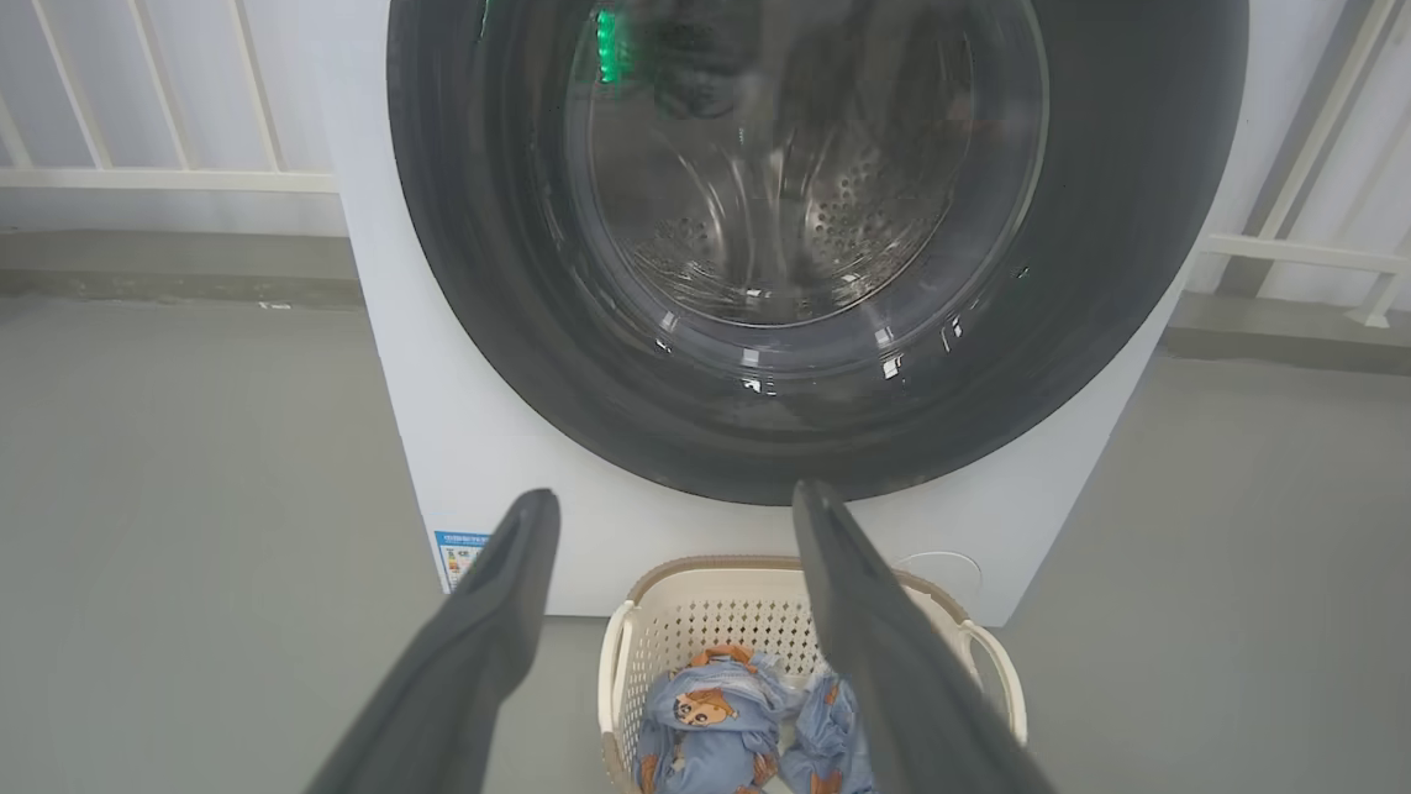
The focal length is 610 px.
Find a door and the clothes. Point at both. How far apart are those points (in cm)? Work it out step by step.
Door: at (483, 269), depth ≈ 39.1 cm
Clothes: at (700, 746), depth ≈ 45.8 cm
Offset across the image ≈ 37.1 cm
Depth offset = 45.8 - 39.1 = 6.7 cm
Total distance = √(offset across the image² + depth offset²) = √(37.1² + 6.7²) = 37.7 cm
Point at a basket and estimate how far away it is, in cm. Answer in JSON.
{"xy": [695, 579], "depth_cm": 55.0}
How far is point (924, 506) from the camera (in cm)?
54.9
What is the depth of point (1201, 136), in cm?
32.7
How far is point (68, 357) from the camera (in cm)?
103.6
